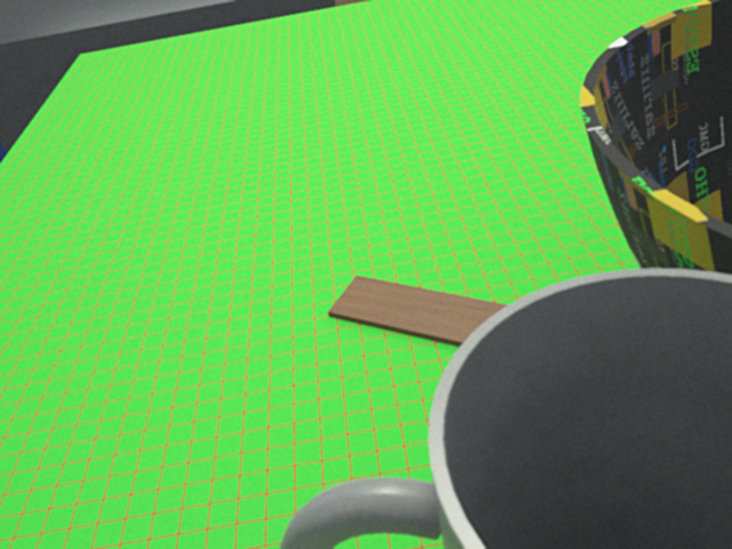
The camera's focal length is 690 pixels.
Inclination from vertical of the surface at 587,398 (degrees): 0
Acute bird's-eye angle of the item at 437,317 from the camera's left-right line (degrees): 28
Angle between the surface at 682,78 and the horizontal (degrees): 71
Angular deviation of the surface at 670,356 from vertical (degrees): 0
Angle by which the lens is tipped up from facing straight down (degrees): 54
